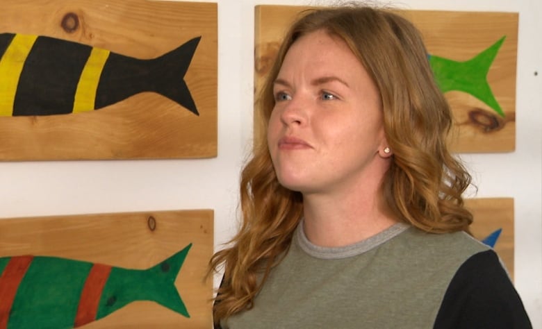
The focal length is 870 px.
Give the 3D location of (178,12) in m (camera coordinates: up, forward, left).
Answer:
(0.34, 1.94, 0.21)

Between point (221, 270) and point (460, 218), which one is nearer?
point (460, 218)

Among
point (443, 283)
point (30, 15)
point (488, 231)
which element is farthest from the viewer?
point (488, 231)

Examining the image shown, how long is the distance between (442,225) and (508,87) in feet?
3.23

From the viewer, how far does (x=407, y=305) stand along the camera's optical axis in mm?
1291

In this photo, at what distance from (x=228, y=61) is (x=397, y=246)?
2.60ft

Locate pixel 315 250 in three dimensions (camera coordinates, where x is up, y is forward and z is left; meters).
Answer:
(-0.14, 1.43, -0.07)

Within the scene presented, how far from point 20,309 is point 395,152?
94 centimetres

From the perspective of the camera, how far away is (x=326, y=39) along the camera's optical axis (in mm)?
1413

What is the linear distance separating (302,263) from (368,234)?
0.43 ft

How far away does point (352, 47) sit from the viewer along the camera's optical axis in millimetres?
1377

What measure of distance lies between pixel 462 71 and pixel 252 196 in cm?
84

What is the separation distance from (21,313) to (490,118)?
124cm

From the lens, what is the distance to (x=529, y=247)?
2303 millimetres

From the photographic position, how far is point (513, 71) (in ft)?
7.34

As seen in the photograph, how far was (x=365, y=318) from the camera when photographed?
4.30ft

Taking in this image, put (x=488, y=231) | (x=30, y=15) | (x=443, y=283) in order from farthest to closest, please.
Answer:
(x=488, y=231) > (x=30, y=15) > (x=443, y=283)

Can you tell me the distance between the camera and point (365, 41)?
138cm

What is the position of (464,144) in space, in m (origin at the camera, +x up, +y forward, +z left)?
(0.05, 2.20, -0.49)

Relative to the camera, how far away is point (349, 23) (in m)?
1.41

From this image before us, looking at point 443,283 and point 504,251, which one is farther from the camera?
point 504,251

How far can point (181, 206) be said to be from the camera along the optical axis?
6.53 feet

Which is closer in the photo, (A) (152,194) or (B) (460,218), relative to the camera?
(B) (460,218)
